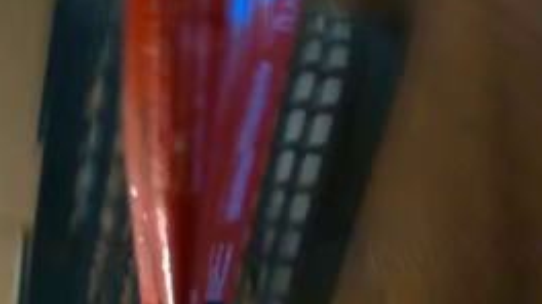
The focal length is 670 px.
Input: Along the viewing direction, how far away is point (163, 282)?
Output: approx. 0.087 metres
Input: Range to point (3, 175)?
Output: approx. 0.959 metres
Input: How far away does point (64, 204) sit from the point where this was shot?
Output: approx. 0.538 metres
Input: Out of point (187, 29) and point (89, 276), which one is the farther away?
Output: point (89, 276)
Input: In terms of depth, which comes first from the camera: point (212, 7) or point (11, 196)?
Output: point (212, 7)
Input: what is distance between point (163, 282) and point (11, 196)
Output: approx. 0.964 metres
